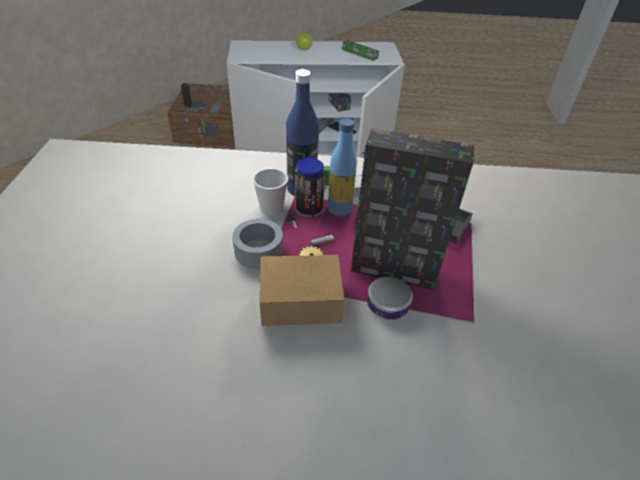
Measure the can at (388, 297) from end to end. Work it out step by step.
Real span ≈ 8.0 cm
Edges: (368, 293), (410, 303)
Span in the image = √((410 − 368)² + (303 − 293)²) = 43 px
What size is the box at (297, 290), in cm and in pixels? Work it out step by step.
Real span ≈ 14.9 cm
Edges: (260, 291), (342, 289)
Span in the image = √((342 − 260)² + (291 − 289)²) = 82 px
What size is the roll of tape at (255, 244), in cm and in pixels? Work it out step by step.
Real span ≈ 10.0 cm
Edges: (233, 244), (282, 244)
Span in the image = 282 − 233 = 49 px
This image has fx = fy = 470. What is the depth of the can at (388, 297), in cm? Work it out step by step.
Distance from the camera = focal length × real span / span in the image = 470 × 8.0 / 43 = 87.4 cm
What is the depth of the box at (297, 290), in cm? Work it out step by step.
Distance from the camera = focal length × real span / span in the image = 470 × 14.9 / 82 = 85.4 cm
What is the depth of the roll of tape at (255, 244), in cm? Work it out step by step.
Distance from the camera = focal length × real span / span in the image = 470 × 10.0 / 49 = 95.9 cm
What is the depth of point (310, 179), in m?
1.020
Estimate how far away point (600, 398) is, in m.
0.791
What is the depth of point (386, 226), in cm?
87.1
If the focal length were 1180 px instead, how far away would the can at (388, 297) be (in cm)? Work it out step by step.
Distance from the camera = focal length × real span / span in the image = 1180 × 8.0 / 43 = 219.5 cm
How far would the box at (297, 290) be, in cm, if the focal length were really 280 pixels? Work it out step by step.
Distance from the camera = focal length × real span / span in the image = 280 × 14.9 / 82 = 50.9 cm
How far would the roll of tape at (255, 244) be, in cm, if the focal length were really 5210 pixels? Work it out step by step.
Distance from the camera = focal length × real span / span in the image = 5210 × 10.0 / 49 = 1063.3 cm
